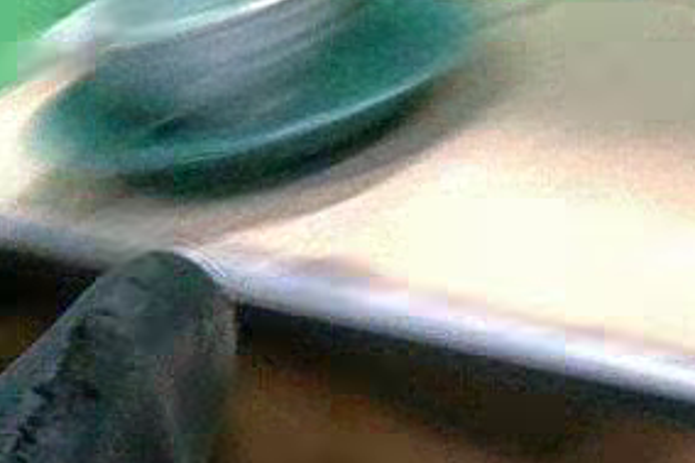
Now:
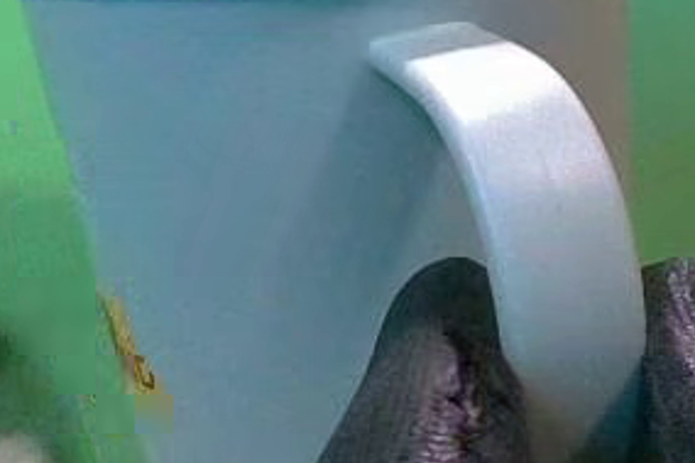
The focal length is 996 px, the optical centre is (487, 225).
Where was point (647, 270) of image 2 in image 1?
on the gripper
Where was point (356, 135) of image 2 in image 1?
out of view
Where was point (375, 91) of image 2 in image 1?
out of view
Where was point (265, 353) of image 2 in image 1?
out of view
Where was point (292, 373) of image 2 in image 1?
out of view
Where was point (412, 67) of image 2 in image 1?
out of view
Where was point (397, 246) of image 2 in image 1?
out of view
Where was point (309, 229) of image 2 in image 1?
out of view
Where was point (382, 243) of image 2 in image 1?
out of view
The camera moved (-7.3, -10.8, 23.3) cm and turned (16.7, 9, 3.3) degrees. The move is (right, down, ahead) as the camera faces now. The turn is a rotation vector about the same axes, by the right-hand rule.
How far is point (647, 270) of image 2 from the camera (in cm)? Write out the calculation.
Match in image 1: it moves with the camera, so can't triangulate
Depth ≈ 8.9 cm
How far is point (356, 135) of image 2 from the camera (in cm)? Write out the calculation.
Match in image 1: out of view, so can't triangulate
Depth ≈ 10.5 cm
